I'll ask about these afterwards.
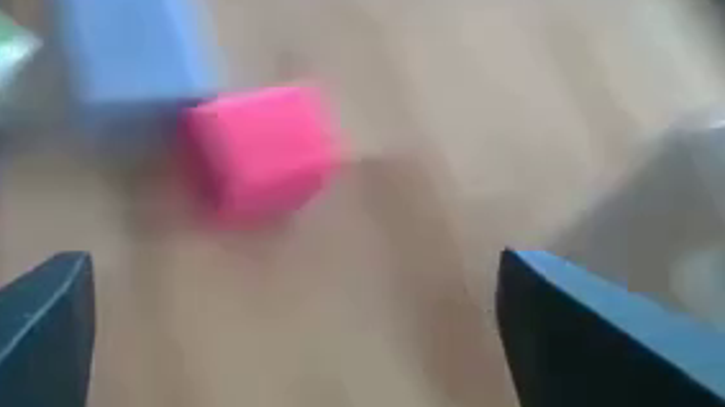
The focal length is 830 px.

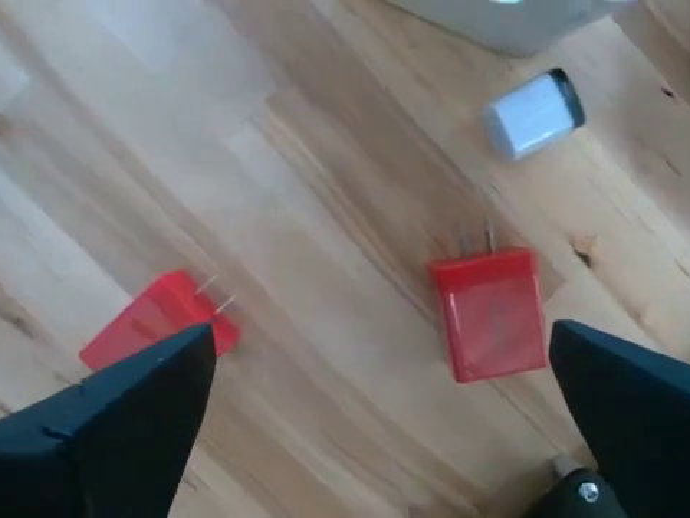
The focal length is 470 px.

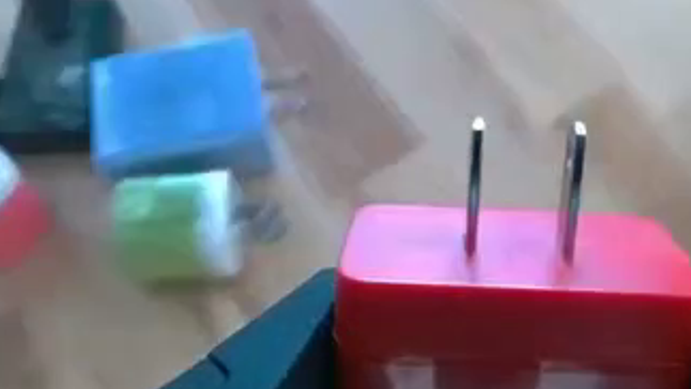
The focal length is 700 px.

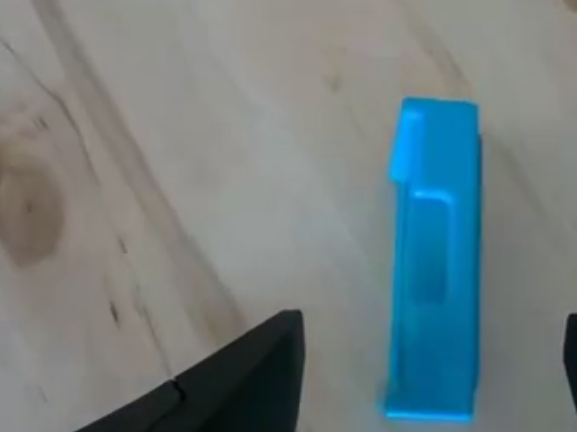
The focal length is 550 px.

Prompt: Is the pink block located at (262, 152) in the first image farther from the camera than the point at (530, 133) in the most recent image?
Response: Yes.

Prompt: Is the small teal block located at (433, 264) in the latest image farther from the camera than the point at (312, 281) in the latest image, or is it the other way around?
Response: point at (312, 281) in the latest image

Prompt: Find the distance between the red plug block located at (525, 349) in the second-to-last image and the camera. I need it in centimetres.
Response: 8.0

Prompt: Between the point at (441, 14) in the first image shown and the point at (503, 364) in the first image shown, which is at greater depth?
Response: point at (441, 14) in the first image shown

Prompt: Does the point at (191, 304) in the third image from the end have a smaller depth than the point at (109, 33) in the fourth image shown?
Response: No.

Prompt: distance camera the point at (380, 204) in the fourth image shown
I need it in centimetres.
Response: 13.9

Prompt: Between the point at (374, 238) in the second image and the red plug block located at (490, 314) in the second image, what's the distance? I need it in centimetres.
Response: 6.8

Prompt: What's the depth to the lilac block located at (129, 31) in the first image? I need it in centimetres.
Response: 25.2

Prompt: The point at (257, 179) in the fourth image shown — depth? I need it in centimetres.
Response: 14.4

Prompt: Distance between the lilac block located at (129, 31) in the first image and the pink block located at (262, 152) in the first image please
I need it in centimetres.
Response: 5.8

